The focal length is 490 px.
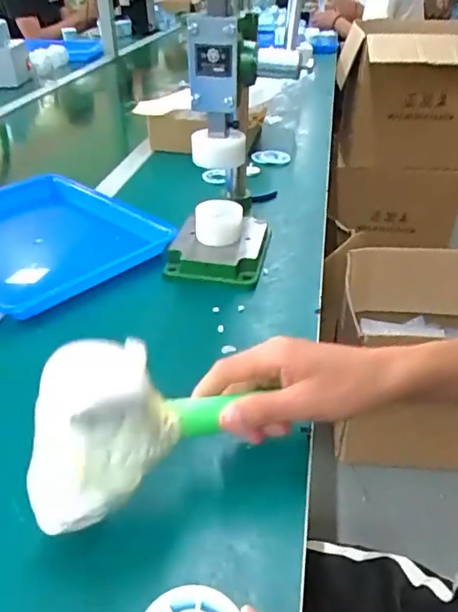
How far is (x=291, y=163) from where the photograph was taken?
94.0 cm

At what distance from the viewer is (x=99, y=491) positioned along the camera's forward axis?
28.7cm

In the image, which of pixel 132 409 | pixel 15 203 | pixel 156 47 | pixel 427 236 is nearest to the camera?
pixel 132 409

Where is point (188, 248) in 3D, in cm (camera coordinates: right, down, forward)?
(-5.0, -7.1, 61.3)

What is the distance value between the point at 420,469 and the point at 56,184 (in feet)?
3.39

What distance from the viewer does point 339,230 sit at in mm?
1408

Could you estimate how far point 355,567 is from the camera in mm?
515

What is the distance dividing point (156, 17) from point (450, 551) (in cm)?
242.8

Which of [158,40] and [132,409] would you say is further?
[158,40]

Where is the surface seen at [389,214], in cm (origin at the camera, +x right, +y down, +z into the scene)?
(60.3, -34.5, 184.7)

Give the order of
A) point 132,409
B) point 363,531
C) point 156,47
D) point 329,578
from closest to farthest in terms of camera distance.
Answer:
point 132,409, point 329,578, point 363,531, point 156,47

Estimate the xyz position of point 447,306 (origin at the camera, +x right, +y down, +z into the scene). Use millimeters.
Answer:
(571, 2, 1284)

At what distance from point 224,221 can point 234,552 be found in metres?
0.39

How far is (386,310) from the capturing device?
1304mm

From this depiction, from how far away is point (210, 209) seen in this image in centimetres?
61.5

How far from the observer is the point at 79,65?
165.2 centimetres

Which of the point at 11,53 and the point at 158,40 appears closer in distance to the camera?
the point at 11,53

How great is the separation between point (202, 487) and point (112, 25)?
2143 millimetres

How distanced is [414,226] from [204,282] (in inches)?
58.95

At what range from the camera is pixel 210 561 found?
33.4 centimetres

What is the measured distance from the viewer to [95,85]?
171.7cm

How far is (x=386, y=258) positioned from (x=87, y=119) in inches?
50.31

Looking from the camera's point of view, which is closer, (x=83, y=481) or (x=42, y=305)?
(x=83, y=481)
